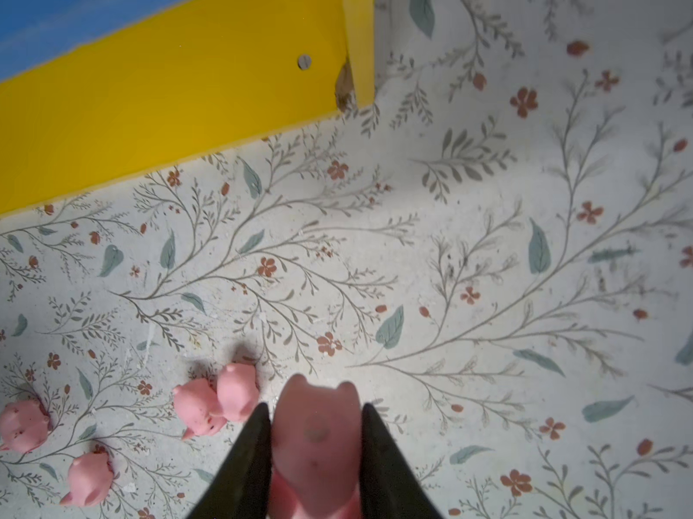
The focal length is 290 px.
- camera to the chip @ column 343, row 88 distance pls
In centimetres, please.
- 20.0cm
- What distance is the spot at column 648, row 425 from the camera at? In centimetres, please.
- 21.7cm
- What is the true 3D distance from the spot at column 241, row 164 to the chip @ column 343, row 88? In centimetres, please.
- 9.4cm
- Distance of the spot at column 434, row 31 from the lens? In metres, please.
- 0.200m
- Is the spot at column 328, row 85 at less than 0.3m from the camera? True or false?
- True
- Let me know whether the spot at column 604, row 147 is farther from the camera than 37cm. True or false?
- False
